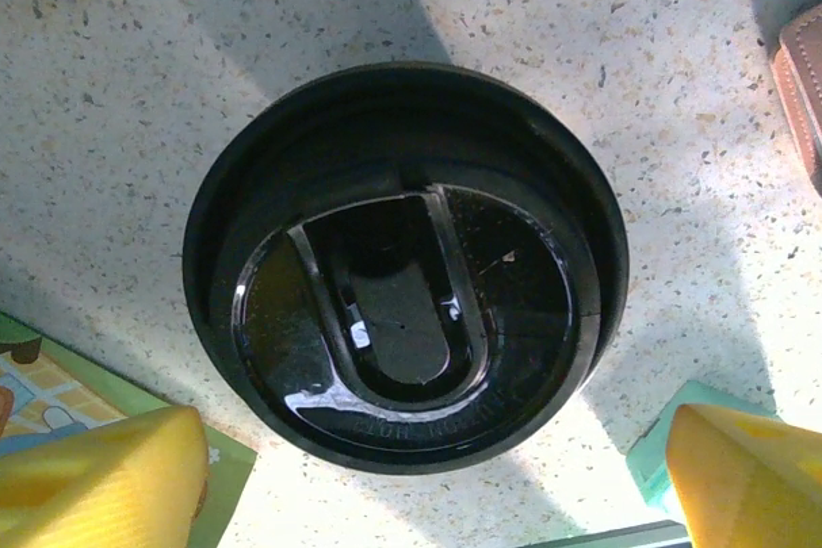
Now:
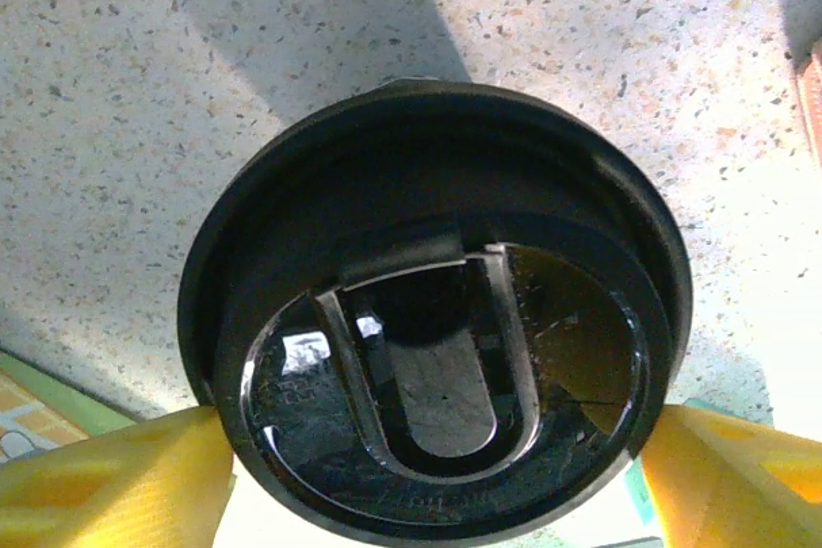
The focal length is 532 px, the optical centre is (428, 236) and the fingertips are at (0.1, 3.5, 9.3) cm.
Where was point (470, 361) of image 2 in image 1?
[422, 293]
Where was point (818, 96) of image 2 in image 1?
[790, 80]
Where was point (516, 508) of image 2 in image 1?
[476, 436]
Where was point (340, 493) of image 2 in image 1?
[320, 418]
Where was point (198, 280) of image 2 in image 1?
[199, 230]
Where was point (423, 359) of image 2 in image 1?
[382, 290]
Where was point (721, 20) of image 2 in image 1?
[692, 12]
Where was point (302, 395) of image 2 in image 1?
[285, 327]
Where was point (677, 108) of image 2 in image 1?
[656, 96]
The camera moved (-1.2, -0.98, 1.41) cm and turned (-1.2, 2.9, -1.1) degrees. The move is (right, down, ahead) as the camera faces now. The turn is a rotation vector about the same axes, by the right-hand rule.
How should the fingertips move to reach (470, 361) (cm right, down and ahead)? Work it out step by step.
Match in image 1: (422, 293)
Lens distortion: small
Without the rotation = (422, 293) rotated by (1.2, -2.9, 1.1) degrees = (394, 281)
Disparity in y = 281 - 361 = -80 px
Pixels from centre = 281 - 236 = 45 px
Depth = (focal length × move down - pixels from centre × move ahead) / disparity = (532 × (-0.98) - 45 × 1.41) / (-80) = (-521.36 - 63.45) / (-80) = -584.81 / (-80) = 7.3 cm
Right of the camera = (x - centre x) × depth / focal length = (470 - 428) × 7.3 / 532 = 0.6 cm
Down from the camera = (y - centre y) × depth / focal length = (361 - 236) × 7.3 / 532 = 1.7 cm
From the fingertips = (right, down, depth) - fingertips = (0.6, 1.7, 7.3) - (0.1, 3.5, 9.3) = (0.5, -1.8, -2.0) cm
Would the fingertips close on that exact spot? no
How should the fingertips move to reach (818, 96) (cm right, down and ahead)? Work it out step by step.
Match in image 1: (790, 80)
Lens distortion: small
Without the rotation = (790, 80) rotated by (1.2, -2.9, 1.1) degrees = (757, 80)
Disparity in x = 757 - 818 = -61 px
Pixels from centre = 757 - 428 = 329 px
Depth = (focal length × move right - pixels from centre × move ahead) / disparity = (532 × (-1.2) - 329 × 1.41) / (-61) = (-638.4 - 463.89) / (-61) = -1102.29 / (-61) = 18.1 cm
Right of the camera ≈ 13.5 cm
Down from the camera ≈ -4.8 cm
From the fingertips = (right, down, depth) - fingertips = (13.5, -4.8, 18.1) - (0.1, 3.5, 9.3) = (13.4, -8.3, 8.8) cm
Would the fingertips close on that exact spot? no
